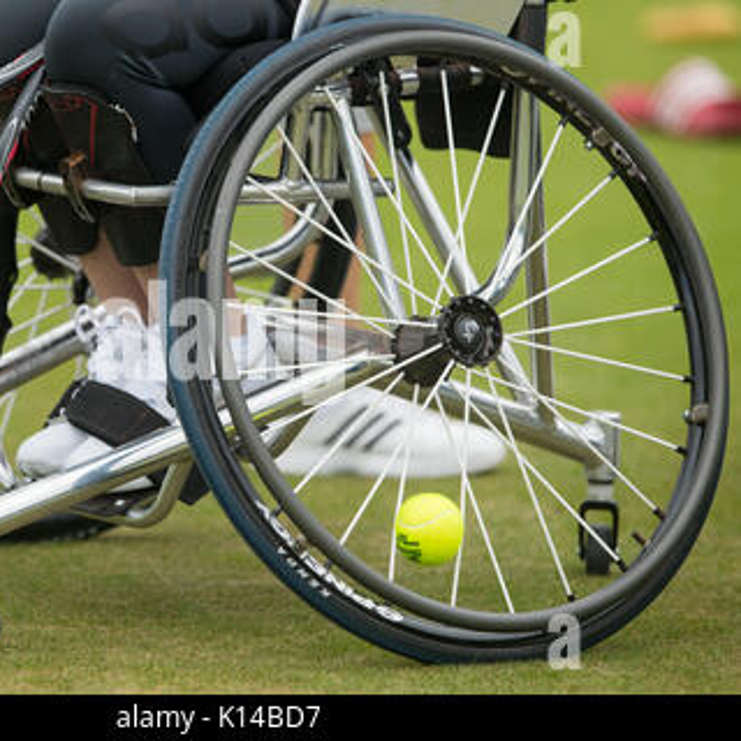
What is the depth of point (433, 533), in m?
10.212
